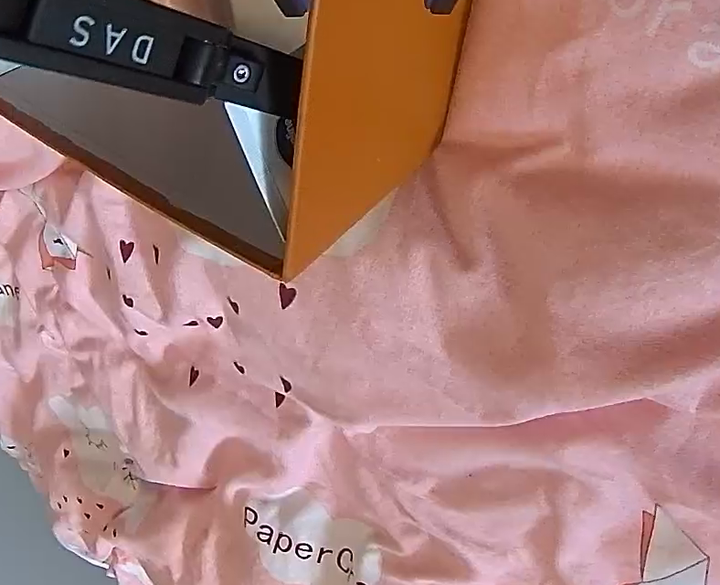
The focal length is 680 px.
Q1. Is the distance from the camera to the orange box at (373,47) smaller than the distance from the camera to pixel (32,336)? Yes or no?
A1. Yes

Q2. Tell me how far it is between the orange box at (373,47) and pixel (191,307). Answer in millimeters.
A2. 259 mm

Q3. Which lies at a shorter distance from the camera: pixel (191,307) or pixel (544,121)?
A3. Pixel (544,121)

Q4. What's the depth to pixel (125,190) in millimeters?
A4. 257 mm

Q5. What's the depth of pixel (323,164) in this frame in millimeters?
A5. 207 mm

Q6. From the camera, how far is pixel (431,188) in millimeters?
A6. 297 mm

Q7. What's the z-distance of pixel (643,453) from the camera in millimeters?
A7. 296 mm

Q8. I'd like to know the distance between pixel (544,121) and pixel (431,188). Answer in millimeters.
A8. 64 mm

